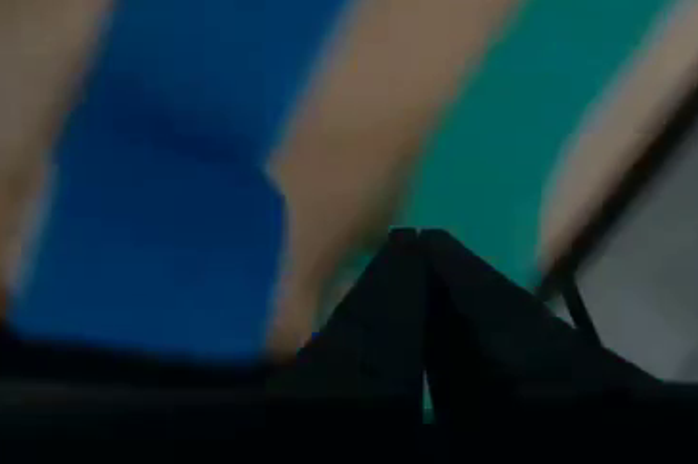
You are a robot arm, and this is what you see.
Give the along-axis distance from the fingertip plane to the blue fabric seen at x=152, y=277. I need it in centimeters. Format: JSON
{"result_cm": 6.5}
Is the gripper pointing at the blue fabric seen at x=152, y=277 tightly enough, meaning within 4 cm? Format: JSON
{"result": false}
